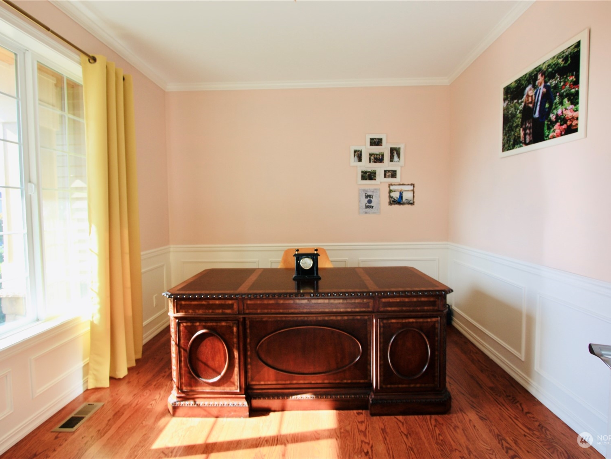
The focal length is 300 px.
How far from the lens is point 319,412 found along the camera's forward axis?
2.05m

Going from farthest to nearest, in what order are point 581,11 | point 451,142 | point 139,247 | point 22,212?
point 451,142, point 139,247, point 22,212, point 581,11

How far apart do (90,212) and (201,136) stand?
5.70 ft

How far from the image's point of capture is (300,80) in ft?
11.6

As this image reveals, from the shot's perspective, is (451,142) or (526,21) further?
(451,142)

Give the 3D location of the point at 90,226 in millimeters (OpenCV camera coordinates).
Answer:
(-1664, -26, 2345)

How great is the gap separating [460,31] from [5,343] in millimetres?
4072

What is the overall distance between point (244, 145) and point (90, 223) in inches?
74.9

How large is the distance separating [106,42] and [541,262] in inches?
157

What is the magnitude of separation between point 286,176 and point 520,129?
93.7 inches

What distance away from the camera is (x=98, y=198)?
234cm

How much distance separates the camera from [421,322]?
1.93 meters

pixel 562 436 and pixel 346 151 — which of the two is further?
pixel 346 151

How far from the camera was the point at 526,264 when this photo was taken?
2237 mm

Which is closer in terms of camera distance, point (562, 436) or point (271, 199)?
point (562, 436)

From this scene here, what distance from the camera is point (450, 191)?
11.7ft

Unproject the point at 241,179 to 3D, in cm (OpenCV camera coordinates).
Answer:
(-79, -62, 371)

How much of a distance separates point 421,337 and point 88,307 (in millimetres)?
2583

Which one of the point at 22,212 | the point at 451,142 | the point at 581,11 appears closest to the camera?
the point at 581,11

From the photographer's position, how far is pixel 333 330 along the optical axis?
1979mm

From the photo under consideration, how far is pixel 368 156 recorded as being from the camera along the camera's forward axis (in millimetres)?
3607

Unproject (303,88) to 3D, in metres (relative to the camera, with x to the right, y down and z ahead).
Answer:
(-0.01, -1.71, 3.59)

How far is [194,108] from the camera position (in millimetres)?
3683
